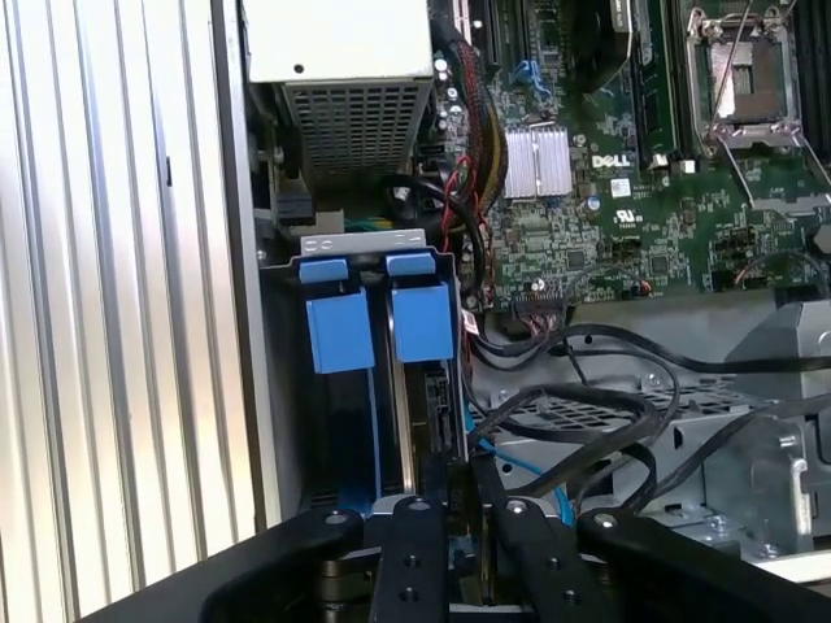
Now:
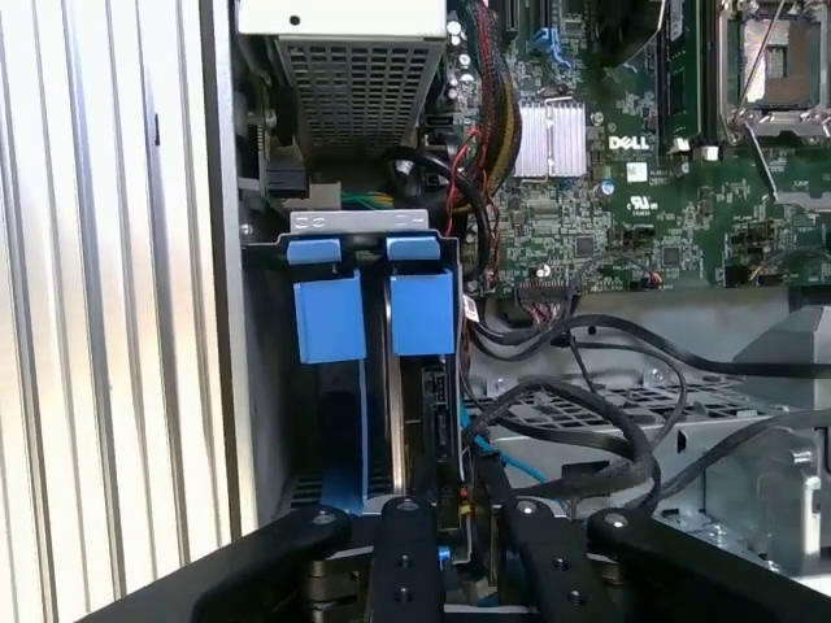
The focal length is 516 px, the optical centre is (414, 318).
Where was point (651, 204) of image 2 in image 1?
[636, 217]
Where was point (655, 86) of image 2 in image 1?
[631, 107]
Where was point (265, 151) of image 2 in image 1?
[275, 184]
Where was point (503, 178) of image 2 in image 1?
[493, 199]
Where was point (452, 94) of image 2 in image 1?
[442, 124]
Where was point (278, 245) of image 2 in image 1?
[291, 267]
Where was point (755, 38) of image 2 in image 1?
[721, 59]
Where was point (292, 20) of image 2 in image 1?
[297, 68]
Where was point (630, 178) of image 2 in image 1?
[614, 193]
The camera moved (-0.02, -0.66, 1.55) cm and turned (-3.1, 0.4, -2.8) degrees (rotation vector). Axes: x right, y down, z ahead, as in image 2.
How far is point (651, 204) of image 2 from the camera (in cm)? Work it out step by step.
Match in image 1: (636, 217)
Lens distortion: small
With the camera's turn undone = (636, 217) rotated by (3.1, -0.4, 2.8) degrees = (640, 199)
Parallax in x = 640 - 651 = -11 px
Pixels from centre = 640 - 414 = 226 px
Depth = (focal length * move right - pixels from centre * move ahead) / parallax = (516 * (-0.02) - 226 * 1.55) / (-11) = (-10.32 - 350.3) / (-11) = -360.62 / (-11) = 32.8 cm
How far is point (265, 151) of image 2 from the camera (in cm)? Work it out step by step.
Match in image 1: (275, 184)
Lens distortion: small
With the camera's turn undone = (275, 184) rotated by (3.1, -0.4, 2.8) degrees = (276, 147)
Parallax in x = 276 - 265 = 11 px
Pixels from centre = 276 - 414 = -138 px
Depth = (focal length * move right - pixels from centre * move ahead) / parallax = (516 * (-0.02) - (-138) * 1.55) / 11 = (-10.32 - (-213.9)) / 11 = 203.58 / 11 = 18.5 cm
